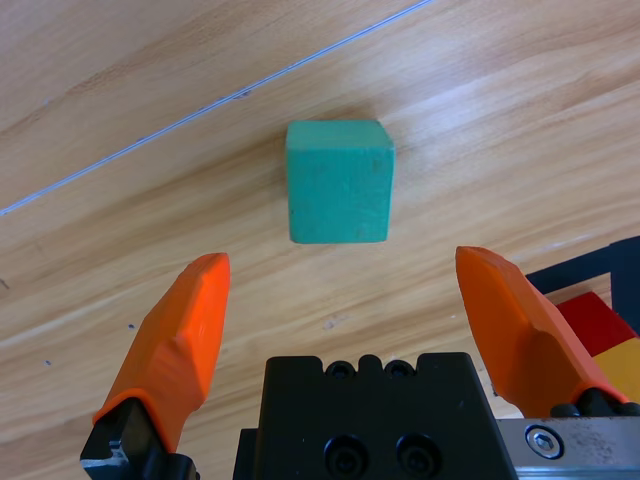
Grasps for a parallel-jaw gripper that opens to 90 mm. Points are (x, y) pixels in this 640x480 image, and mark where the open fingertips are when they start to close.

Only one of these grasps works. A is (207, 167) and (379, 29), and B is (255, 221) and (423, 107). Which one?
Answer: B

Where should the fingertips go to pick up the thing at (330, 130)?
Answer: [[264, 170], [402, 168]]

